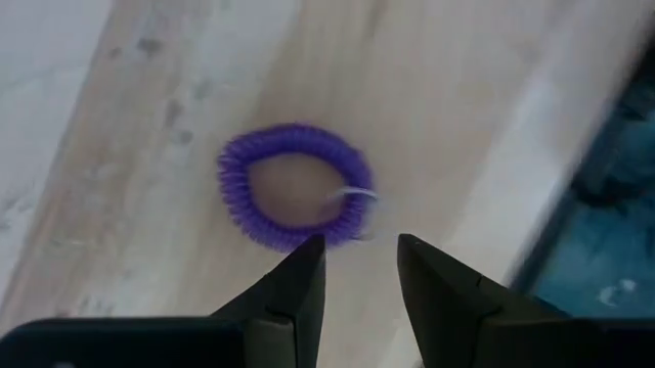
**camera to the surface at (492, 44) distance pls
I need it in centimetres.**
I'd say 12.5 centimetres.

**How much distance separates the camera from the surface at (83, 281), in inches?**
Estimated at 4.3 inches.

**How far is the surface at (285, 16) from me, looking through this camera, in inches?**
The camera is 4.1 inches from the surface at (285, 16).

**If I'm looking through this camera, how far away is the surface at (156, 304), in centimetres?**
About 11.8 centimetres.

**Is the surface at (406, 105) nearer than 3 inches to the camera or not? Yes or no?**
No

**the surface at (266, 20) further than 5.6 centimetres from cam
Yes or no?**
Yes

